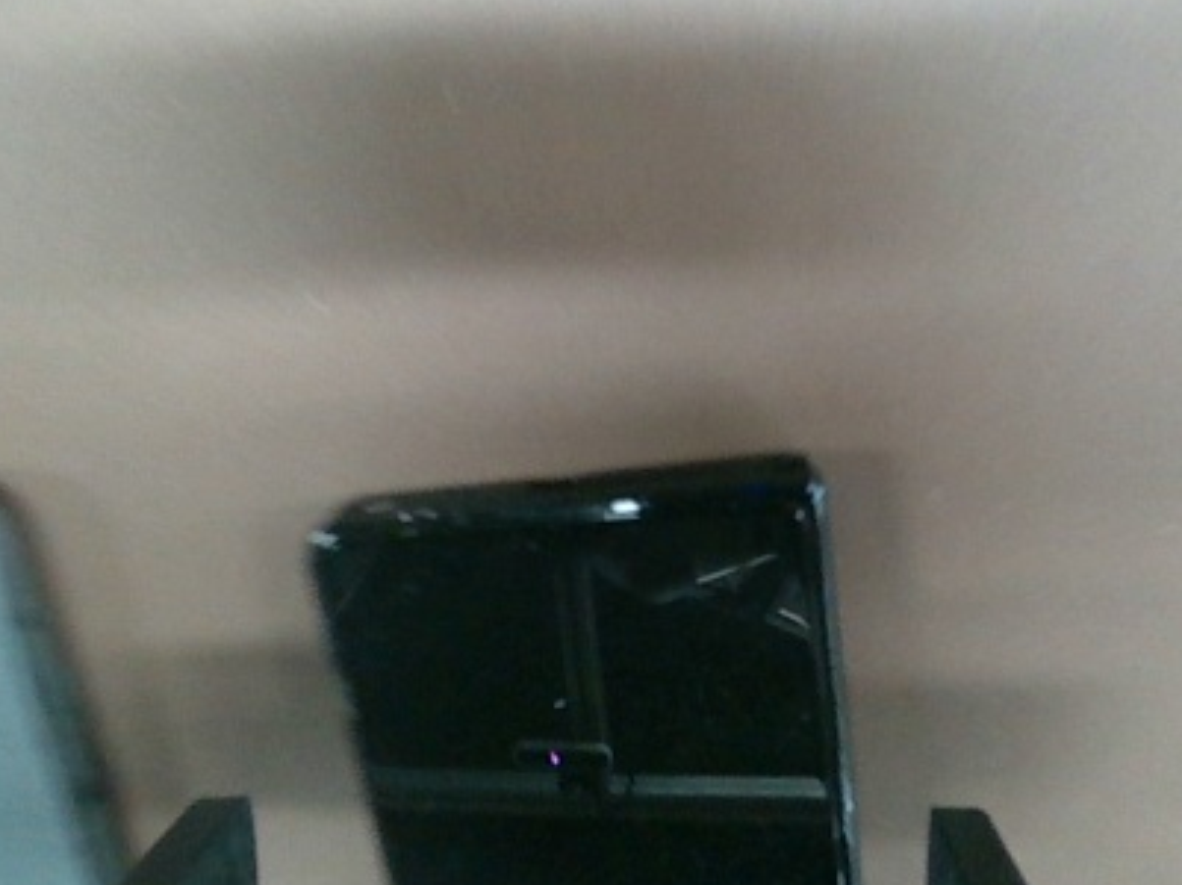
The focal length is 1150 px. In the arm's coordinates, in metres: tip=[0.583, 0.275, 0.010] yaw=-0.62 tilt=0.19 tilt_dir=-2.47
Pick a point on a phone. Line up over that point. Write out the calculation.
Phone: pixel (599, 712)
Where the gripper would land: (606, 818)
Error right in the image ≈ -0.001 m
Error up in the image ≈ 0.018 m
Image right, in the arm's axes = (cos(yaw), sin(yaw)) = (cos(-0.62), sin(-0.62)) = (0.814, -0.581)
Image up, in the arm's axes = (-sin(yaw), cos(yaw)) = (0.581, 0.814)
Move = error right · image right + error up · image up = -0.001 · (0.814, -0.581) + 0.018 · (0.581, 0.814) = (0.010, 0.015) m
Target = tip + move = (0.583, 0.275) + (0.010, 0.015) = (0.593, 0.290) m
Distance to move = √(0.010² + 0.015²) = 0.018 m
Lined up to begin with (within 0.02 m)? 0.018 < 0.02, so yes
